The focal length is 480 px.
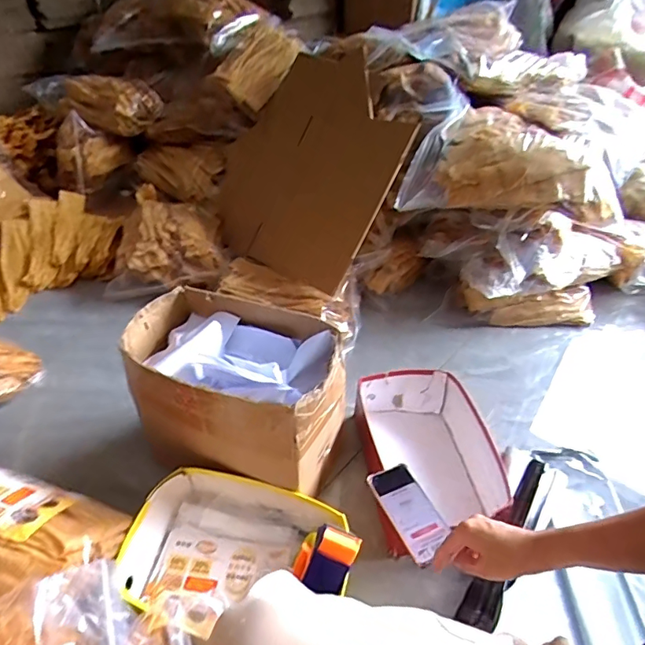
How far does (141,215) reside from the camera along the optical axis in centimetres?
144.1

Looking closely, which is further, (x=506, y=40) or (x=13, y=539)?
(x=506, y=40)

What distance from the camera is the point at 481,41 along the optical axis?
4.291 ft

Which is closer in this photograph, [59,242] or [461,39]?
[461,39]

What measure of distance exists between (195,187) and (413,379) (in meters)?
1.092

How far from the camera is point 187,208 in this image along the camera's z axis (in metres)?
1.441

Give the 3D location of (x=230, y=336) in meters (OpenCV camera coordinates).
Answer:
(-0.169, 0.025, 0.871)

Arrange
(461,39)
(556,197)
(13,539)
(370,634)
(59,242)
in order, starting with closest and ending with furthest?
(370,634), (13,539), (556,197), (461,39), (59,242)

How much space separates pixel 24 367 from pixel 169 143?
3.177 feet

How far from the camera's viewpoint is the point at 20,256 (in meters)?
1.416

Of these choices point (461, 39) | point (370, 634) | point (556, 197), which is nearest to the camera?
point (370, 634)

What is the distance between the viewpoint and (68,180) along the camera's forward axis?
5.522 feet

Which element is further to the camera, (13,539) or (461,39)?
(461,39)

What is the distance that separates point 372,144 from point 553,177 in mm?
485

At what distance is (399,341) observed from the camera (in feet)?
4.024

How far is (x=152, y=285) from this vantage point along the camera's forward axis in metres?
1.310

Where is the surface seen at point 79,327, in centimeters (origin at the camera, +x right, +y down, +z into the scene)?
(-64.8, 1.4, 126.8)

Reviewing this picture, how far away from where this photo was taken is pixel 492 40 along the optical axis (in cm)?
134.1

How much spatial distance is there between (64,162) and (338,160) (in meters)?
0.936

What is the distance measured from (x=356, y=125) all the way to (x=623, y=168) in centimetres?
70.5

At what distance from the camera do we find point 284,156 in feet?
5.103

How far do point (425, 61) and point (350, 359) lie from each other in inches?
31.26

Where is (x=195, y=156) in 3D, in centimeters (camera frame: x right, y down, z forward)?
(-45.6, -59.8, 171.1)
